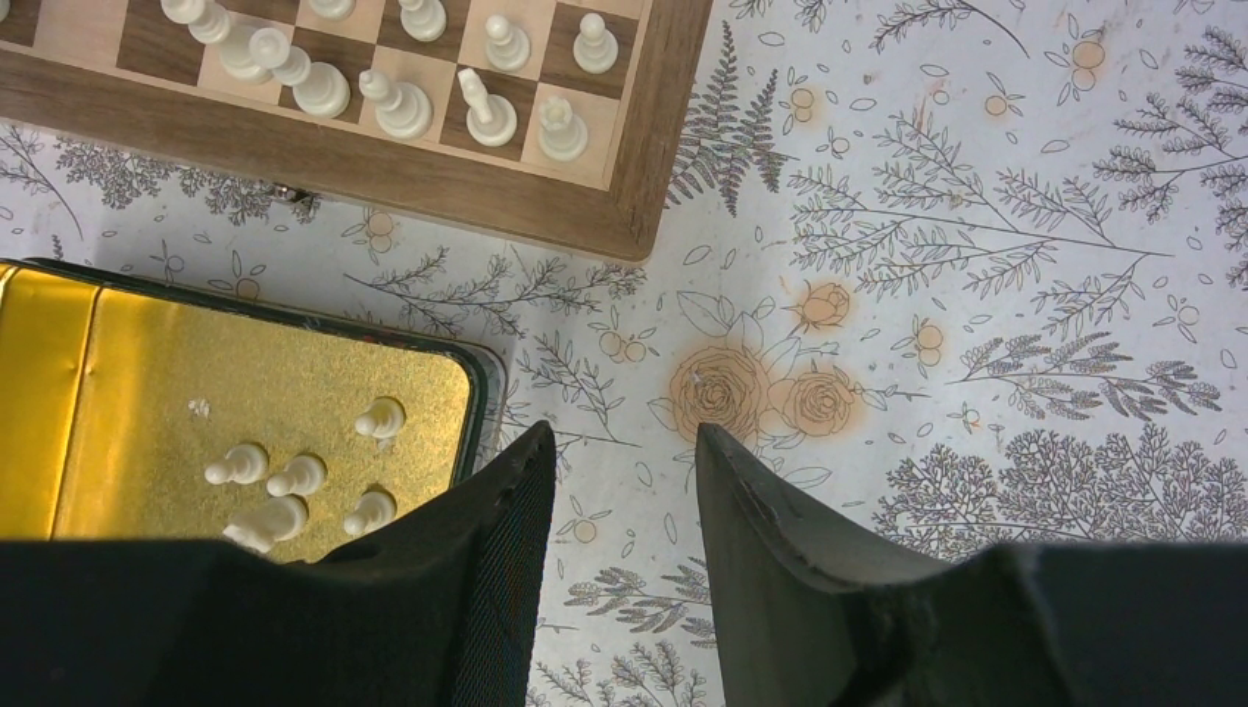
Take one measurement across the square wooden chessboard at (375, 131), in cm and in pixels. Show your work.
Real size ≈ 23.2 cm
Endpoints: (55, 131), (679, 131)
Size in pixels = 679 - 55 = 624 px
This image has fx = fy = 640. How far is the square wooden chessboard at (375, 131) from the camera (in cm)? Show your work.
Depth = focal length × real size / size in pixels = 640 × 23.2 / 624 = 23.8 cm
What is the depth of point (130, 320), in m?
0.255
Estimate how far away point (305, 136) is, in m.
0.232
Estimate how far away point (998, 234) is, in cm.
25.7
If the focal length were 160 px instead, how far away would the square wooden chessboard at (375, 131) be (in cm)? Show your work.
Depth = focal length × real size / size in pixels = 160 × 23.2 / 624 = 5.9 cm
